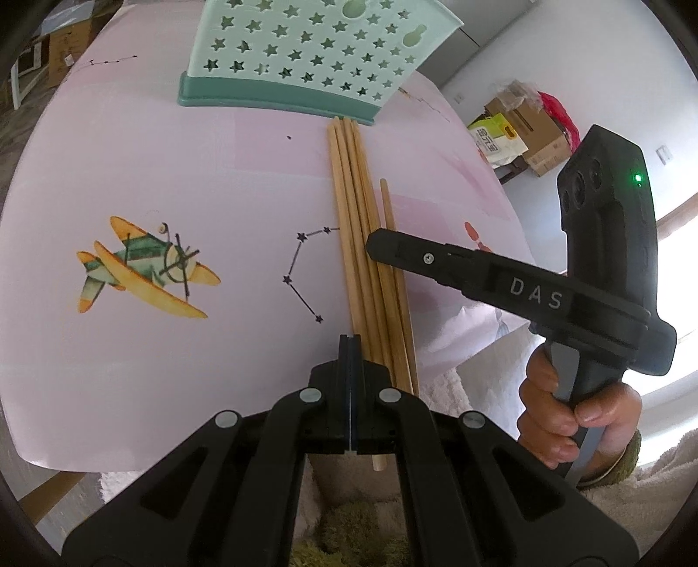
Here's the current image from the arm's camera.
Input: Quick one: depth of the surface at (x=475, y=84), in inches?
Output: 58 inches
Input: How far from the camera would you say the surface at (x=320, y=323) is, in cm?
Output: 13 centimetres
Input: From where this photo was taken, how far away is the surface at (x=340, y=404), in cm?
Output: 8 centimetres
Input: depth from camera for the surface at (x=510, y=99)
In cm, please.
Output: 101 centimetres
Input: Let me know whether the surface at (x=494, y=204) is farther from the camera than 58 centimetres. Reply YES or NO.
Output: NO
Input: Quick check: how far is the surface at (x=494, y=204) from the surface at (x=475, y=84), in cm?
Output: 190 centimetres
